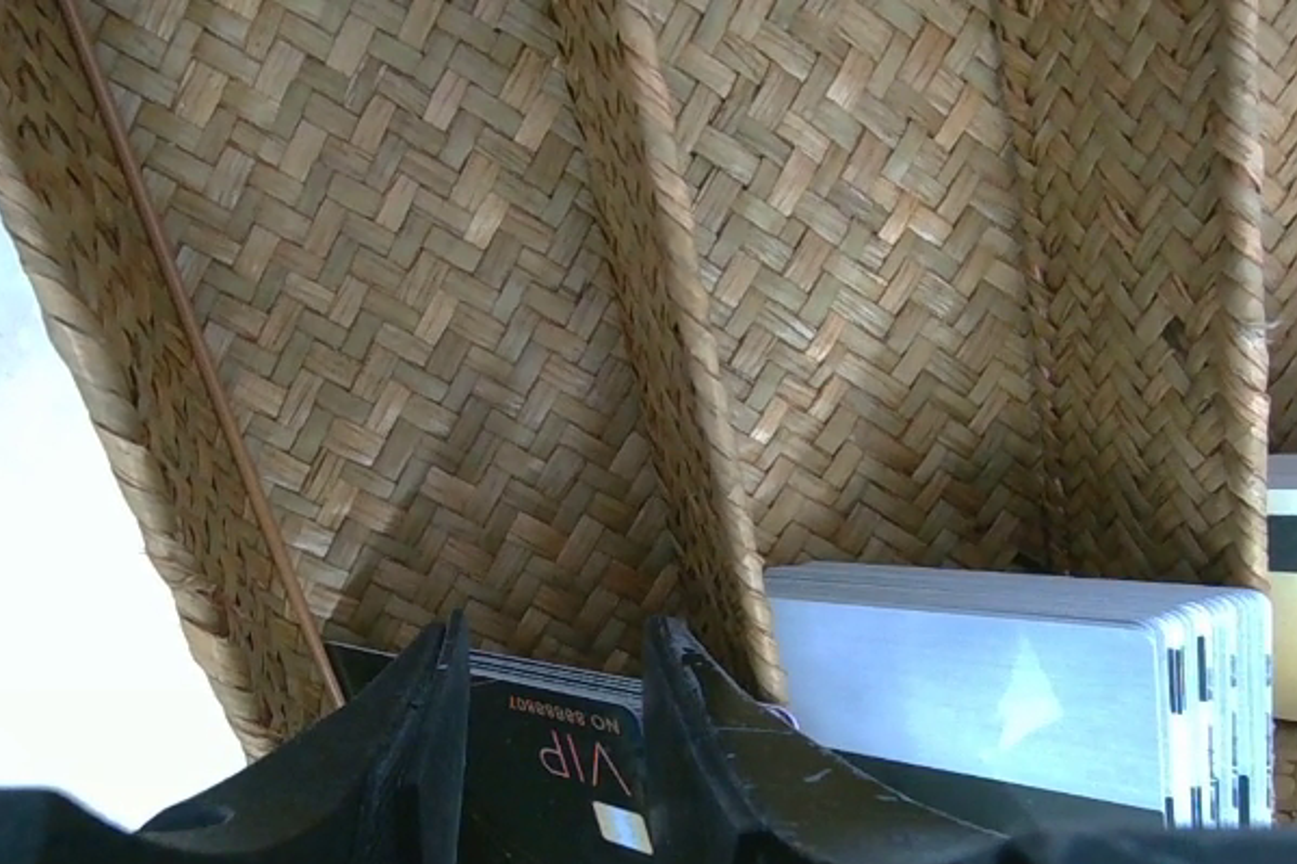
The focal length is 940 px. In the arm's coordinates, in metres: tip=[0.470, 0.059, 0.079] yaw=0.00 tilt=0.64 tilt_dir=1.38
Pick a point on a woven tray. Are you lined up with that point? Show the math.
Woven tray: at (488, 302)
Spot straight below the gripper: (516, 545)
Error right in the picture ≈ -0.006 m
Error up in the picture ≈ 0.052 m
Picture right, in the arm's axes = (cos(yaw), sin(yaw)) = (cos(0.00), sin(0.00)) = (1.000, 0.000)
Picture up, in the arm's axes = (-sin(yaw), cos(yaw)) = (0.000, 1.000)
Move = error right × picture right + error up × picture up = -0.006 × (1.000, 0.000) + 0.052 × (0.000, 1.000) = (-0.006, 0.052) m
Target = tip + move = (0.470, 0.059) + (-0.006, 0.052) = (0.464, 0.111) m
Length of the move = √((-0.006)² + 0.052²) = 0.052 m
Lined up (within 0.02 m)? 0.052 ≥ 0.02, so no
